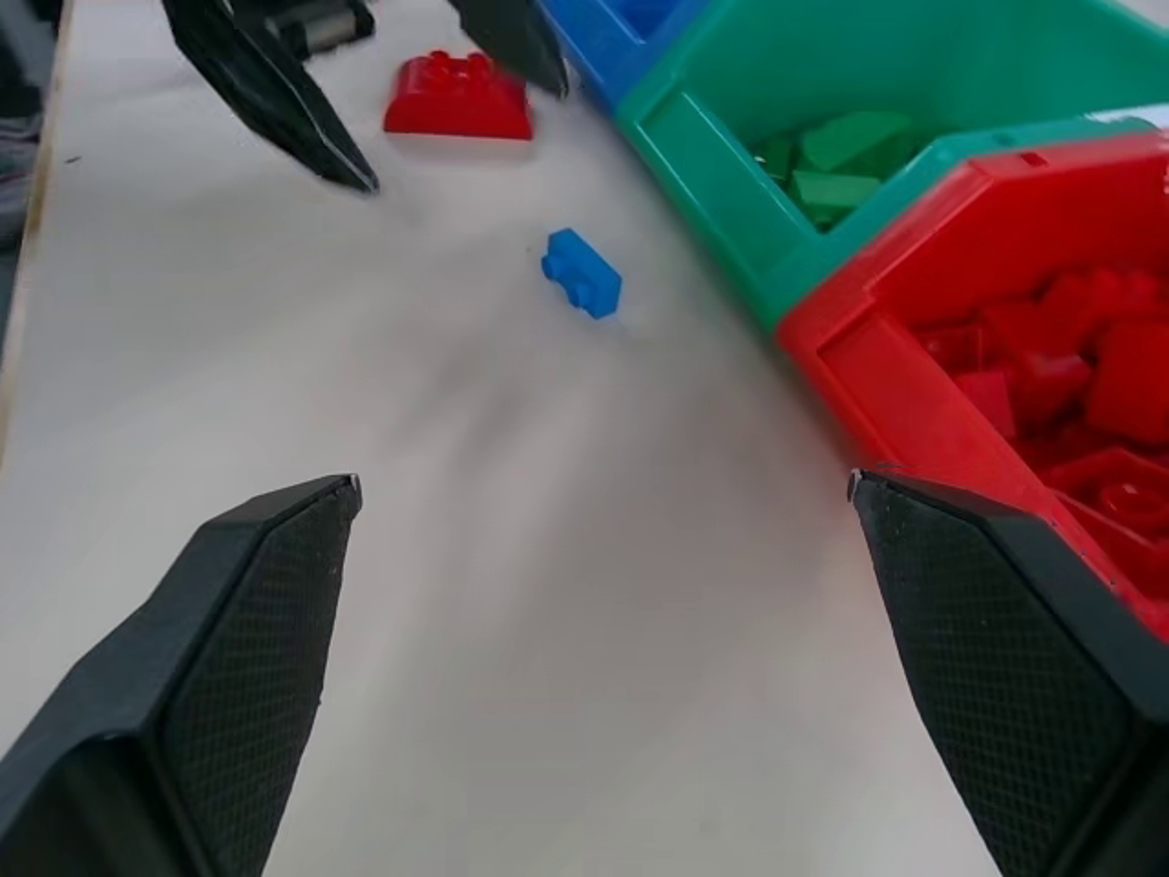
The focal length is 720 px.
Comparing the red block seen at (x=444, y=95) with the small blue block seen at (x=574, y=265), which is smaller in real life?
The small blue block.
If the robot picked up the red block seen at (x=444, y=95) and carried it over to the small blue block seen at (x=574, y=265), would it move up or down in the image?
Down.
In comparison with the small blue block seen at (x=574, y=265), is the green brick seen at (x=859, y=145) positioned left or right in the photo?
Right.
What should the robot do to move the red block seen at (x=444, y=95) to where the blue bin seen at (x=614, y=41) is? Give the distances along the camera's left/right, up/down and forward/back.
Right: 6.9 cm, up: 1.6 cm, back: 1.2 cm.
